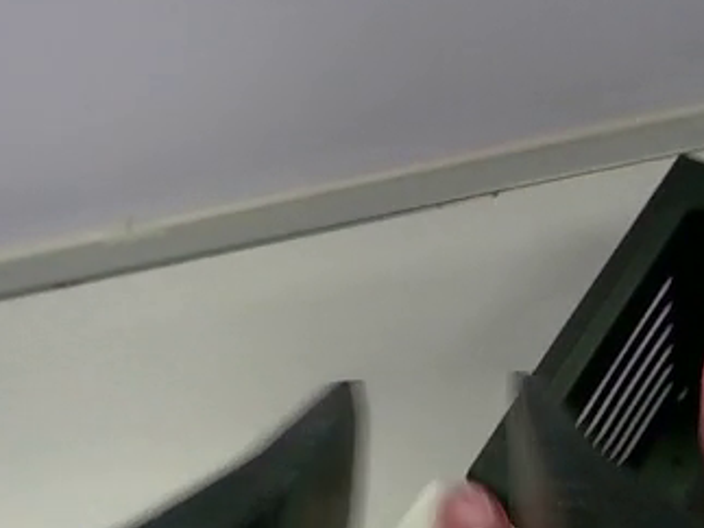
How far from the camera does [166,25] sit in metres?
0.359

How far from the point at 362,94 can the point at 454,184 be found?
6.8cm

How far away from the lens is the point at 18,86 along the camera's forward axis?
38.2cm

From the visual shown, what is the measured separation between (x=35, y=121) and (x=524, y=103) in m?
0.217

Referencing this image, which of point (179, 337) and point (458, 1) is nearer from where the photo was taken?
point (458, 1)

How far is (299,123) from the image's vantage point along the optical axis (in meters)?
0.405

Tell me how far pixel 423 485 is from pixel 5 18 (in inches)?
9.59

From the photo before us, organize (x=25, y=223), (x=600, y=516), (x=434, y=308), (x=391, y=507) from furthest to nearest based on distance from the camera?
(x=25, y=223)
(x=434, y=308)
(x=391, y=507)
(x=600, y=516)

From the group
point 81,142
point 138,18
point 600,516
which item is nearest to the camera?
point 600,516

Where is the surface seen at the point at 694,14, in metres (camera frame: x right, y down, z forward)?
(0.147, -0.108, 0.358)

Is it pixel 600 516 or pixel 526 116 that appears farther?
pixel 526 116

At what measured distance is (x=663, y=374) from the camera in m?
0.256

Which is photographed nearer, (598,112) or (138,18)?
(138,18)

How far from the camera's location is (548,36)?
0.367m

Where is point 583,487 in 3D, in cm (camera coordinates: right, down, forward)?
(2.6, 2.5, 9.3)

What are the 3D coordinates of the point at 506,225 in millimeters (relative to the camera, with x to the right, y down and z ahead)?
(73, -18, 399)

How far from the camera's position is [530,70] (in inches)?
15.10

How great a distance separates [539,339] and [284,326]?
0.118 meters

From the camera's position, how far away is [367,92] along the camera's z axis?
0.391 meters

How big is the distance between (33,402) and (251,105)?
172 millimetres

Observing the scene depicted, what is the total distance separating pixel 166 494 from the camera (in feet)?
1.215

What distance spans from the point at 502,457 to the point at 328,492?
0.087 meters

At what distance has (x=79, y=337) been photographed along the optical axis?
0.437 meters
